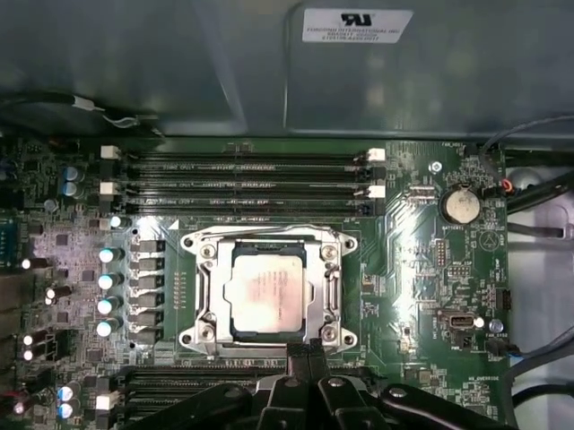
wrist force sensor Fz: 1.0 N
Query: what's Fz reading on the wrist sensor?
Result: 1.0 N
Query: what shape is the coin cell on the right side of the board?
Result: round, a flat disc
Query: Which is closer: point x=520, y=40, the green motherboard at x=421, y=270?
Result: I'd say point x=520, y=40.
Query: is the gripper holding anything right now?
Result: doesn't look like it, nothing visible in the jaws
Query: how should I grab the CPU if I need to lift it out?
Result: by its edges, after opening the latch
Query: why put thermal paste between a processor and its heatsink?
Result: fills tiny air gaps so heat transfers better
